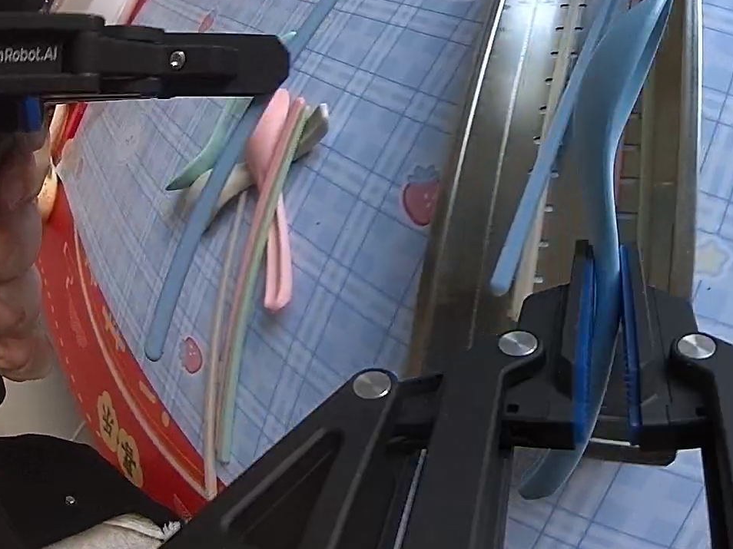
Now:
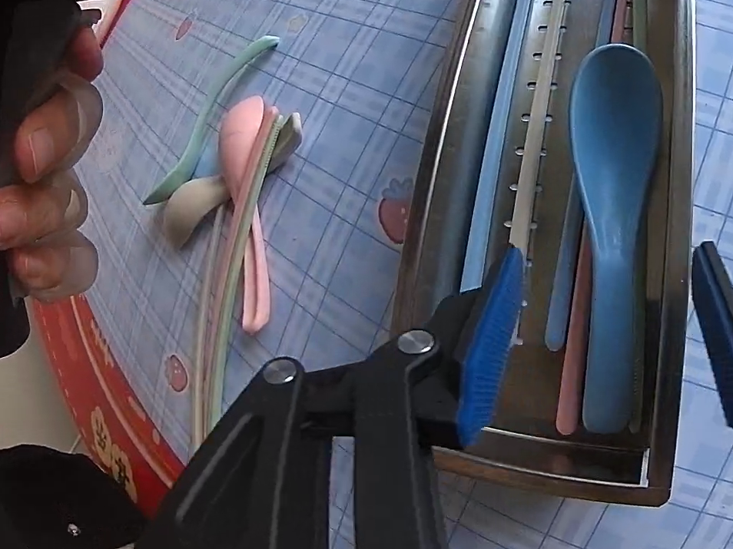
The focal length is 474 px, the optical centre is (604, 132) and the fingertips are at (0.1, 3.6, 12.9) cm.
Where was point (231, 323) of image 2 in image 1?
[251, 305]
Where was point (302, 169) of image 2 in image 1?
[327, 157]
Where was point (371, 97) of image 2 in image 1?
[396, 91]
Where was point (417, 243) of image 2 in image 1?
[443, 226]
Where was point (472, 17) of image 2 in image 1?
[496, 18]
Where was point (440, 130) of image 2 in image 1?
[466, 123]
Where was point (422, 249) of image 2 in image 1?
[447, 232]
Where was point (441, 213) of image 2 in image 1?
[465, 198]
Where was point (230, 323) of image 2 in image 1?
[250, 305]
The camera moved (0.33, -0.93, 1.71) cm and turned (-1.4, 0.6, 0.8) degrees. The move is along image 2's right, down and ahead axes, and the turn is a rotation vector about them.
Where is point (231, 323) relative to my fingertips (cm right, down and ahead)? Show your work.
Match in image 1: (251, 305)
Lens distortion: too large to triangulate
Estimated depth: about 18.5 cm
Right of the camera: about -20.8 cm
Down from the camera: about 10.7 cm
From the fingertips = (right, down, depth) - fingertips = (-20.8, 10.7, 18.5) - (0.1, 3.6, 12.9) = (-20.9, 7.1, 5.6) cm
If I closed now, would that point be between the fingertips? no
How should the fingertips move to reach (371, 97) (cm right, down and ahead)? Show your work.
Match in image 1: (396, 91)
Lens distortion: too large to triangulate
Estimated depth: about 23.0 cm
Right of the camera: about -12.4 cm
Down from the camera: about -1.8 cm
From the fingertips = (right, down, depth) - fingertips = (-12.4, -1.8, 23.0) - (0.1, 3.6, 12.9) = (-12.5, -5.4, 10.1) cm
If I closed now, would that point be between the fingertips? no
